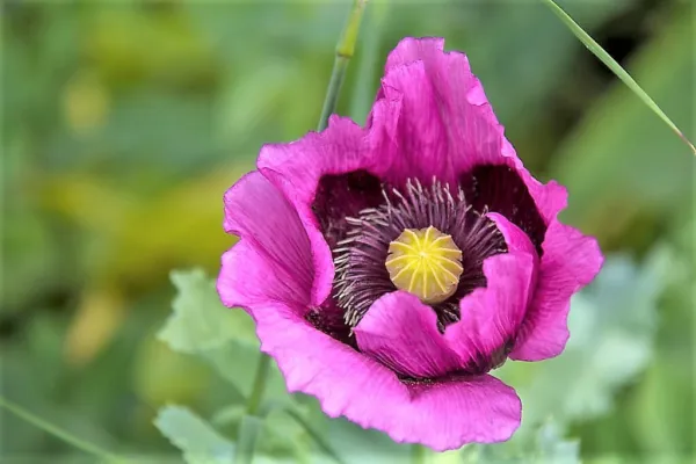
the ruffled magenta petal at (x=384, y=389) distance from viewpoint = 281 mm
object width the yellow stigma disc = 15 mm
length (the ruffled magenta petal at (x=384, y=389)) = 49 mm
